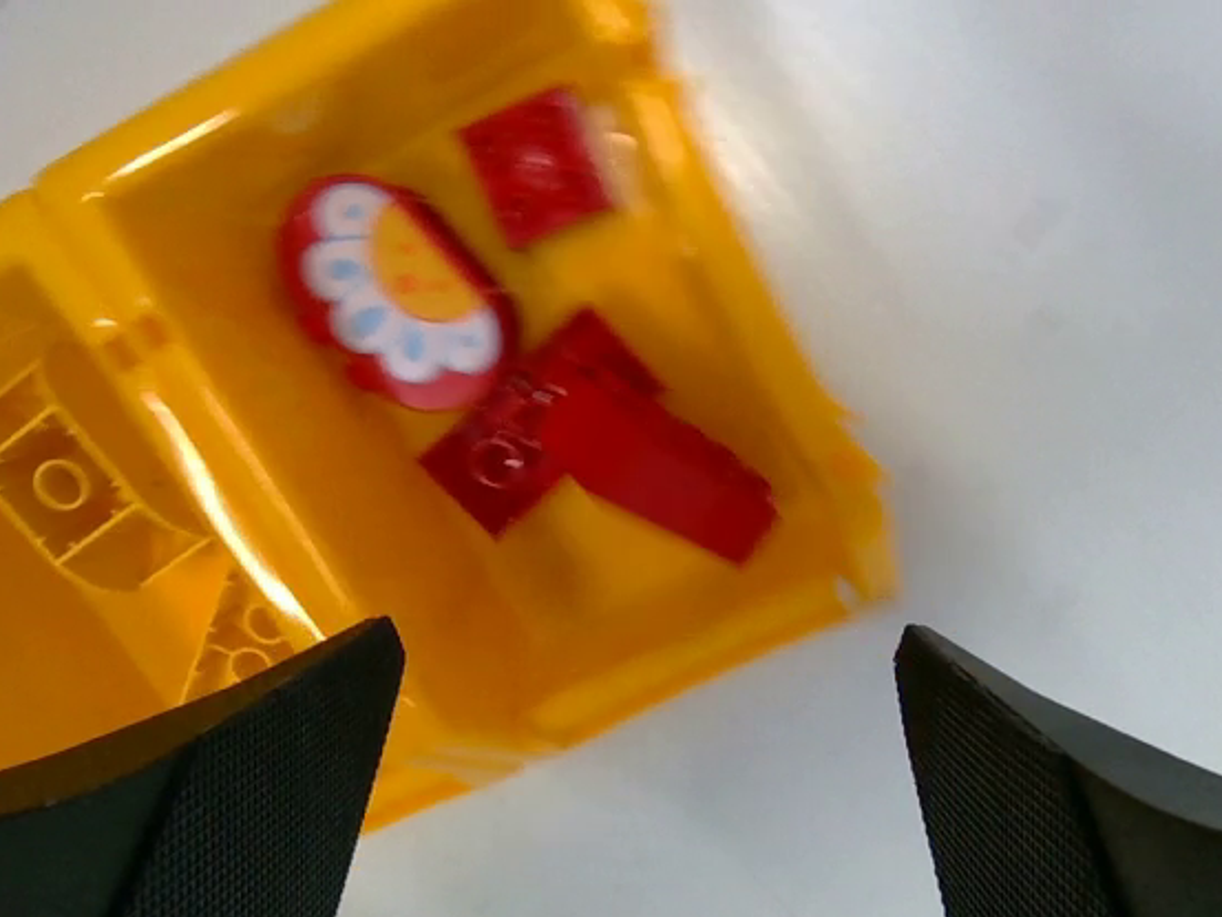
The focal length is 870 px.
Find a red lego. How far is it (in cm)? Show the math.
Position in the image: (533, 160)
Edge pixels: (513, 105), (566, 226)
Apparent size = √((566 - 513)² + (226 - 105)²) = 132 px
True size ≈ 3.4 cm
Distance from the camera = focal length × true size / apparent size = 870 × 3.4 / 132 = 22.4 cm
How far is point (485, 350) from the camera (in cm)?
23.8
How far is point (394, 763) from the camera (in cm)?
22.5
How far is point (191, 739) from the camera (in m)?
0.09
